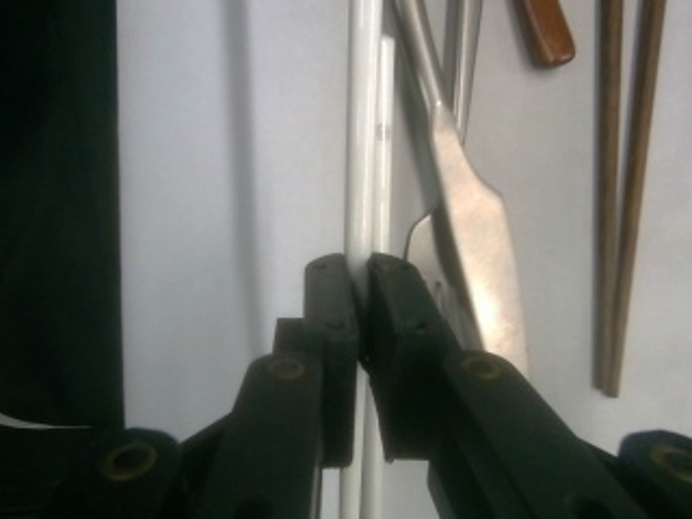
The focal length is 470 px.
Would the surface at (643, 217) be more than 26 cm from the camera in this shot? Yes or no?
No
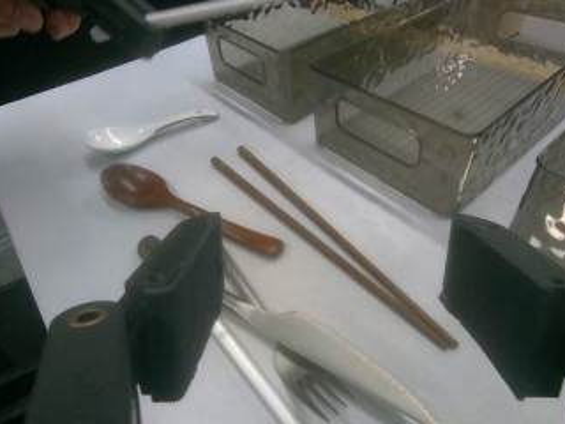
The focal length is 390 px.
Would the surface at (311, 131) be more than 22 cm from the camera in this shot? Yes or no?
Yes
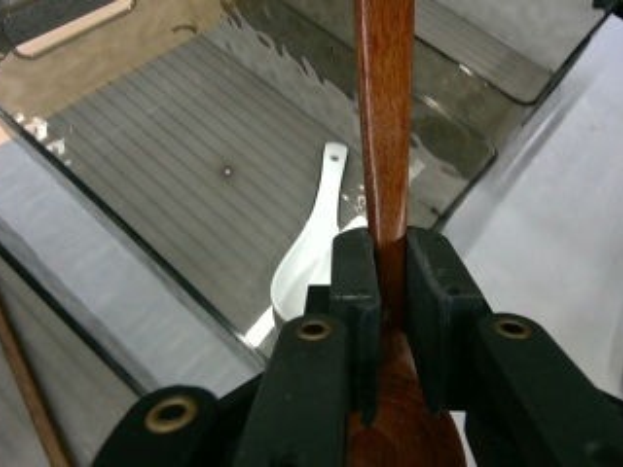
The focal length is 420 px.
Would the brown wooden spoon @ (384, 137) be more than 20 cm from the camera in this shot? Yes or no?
No
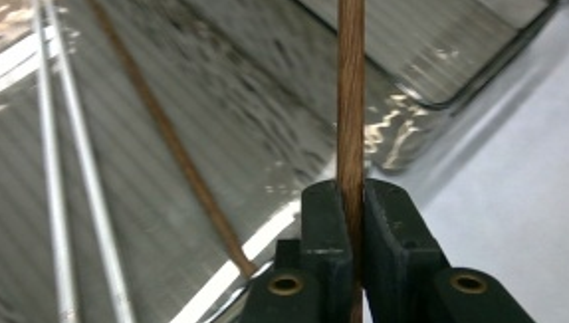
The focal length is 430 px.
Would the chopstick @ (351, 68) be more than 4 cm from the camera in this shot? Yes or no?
Yes
